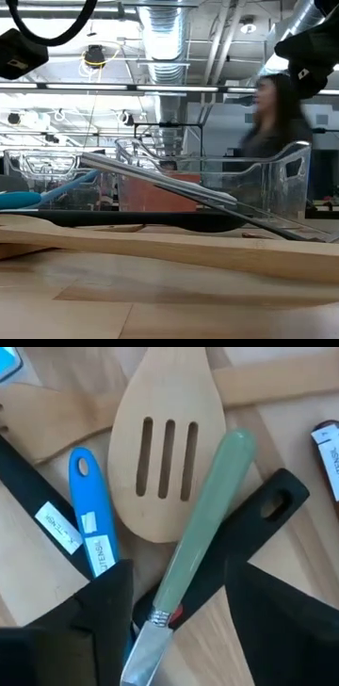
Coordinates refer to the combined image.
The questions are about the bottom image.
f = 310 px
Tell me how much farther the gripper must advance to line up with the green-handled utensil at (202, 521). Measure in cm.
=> around 4.5 centimetres
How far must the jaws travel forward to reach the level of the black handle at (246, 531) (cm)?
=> around 5.2 centimetres
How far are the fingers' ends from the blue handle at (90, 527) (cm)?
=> around 6.1 centimetres
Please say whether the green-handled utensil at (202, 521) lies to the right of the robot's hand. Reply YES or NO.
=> YES
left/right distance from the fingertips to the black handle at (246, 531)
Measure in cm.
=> right 3.8 centimetres
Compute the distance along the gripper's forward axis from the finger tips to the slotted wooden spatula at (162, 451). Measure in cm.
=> around 6.7 centimetres
